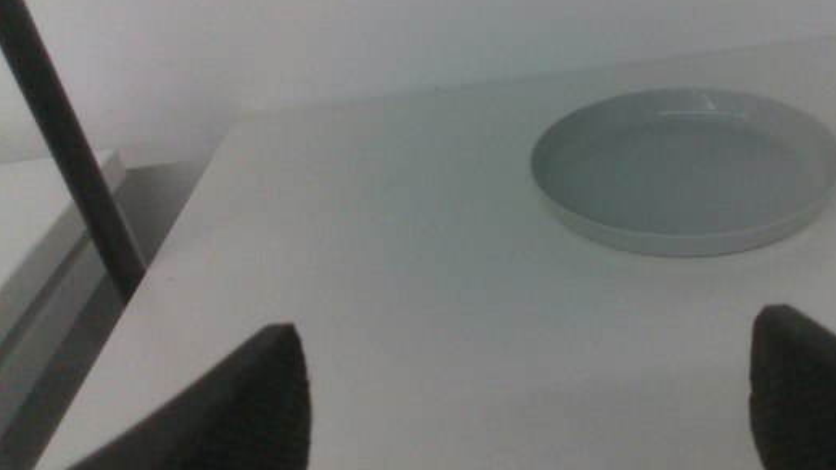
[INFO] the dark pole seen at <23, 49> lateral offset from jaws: 25.2 centimeters left
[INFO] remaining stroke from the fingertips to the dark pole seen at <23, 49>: 27.2 centimeters
